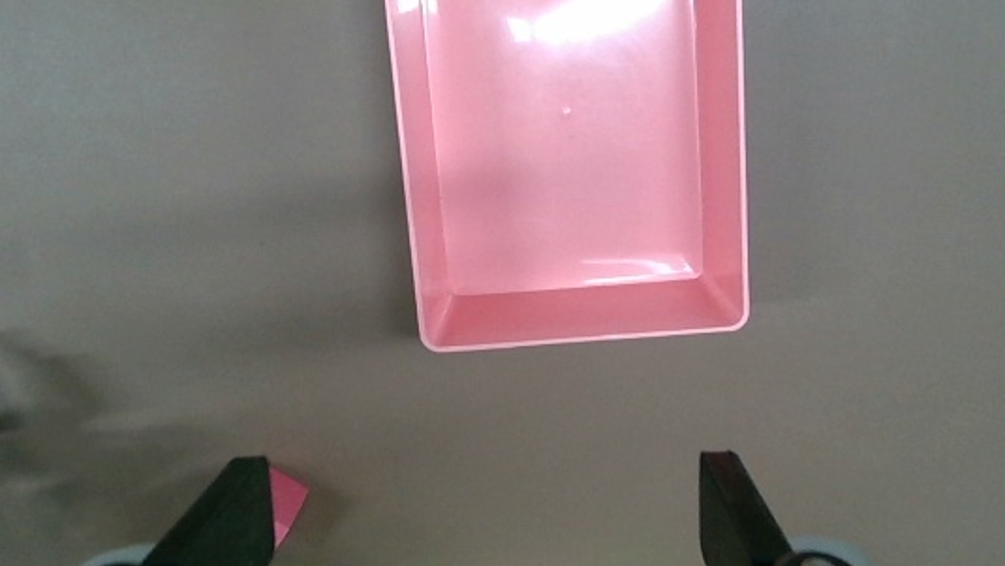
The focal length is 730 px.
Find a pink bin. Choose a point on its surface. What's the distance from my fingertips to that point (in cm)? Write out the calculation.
Where the fingertips would meet: pixel (486, 463), depth ≈ 16.4 cm
Pink bin: pixel (564, 15), depth ≈ 58.5 cm
Forward = object depth − fingertip depth = 58.5 − 16.4 = 42.1 cm
Right of the fingertips ≈ 3.5 cm
Down from the fingertips ≈ -20.7 cm
Straight-line distance = √(forward² + right² + down²) = √(42.1² + 3.5² + (-20.7)²) = 47.0 cm
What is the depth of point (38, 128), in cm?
60.1
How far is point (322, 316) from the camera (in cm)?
63.3
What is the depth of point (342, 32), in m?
0.587
